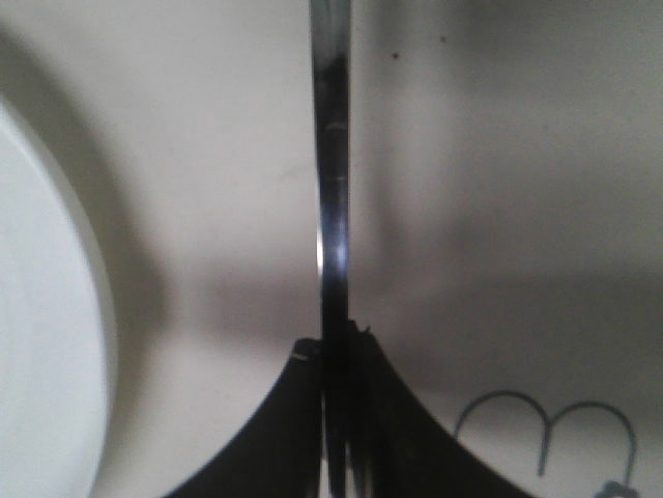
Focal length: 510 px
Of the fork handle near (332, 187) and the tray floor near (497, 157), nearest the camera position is the fork handle.
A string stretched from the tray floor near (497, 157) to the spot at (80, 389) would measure 0.135 meters.
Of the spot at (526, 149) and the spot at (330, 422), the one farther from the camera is the spot at (526, 149).
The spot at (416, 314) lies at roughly 0.142 meters from the camera.
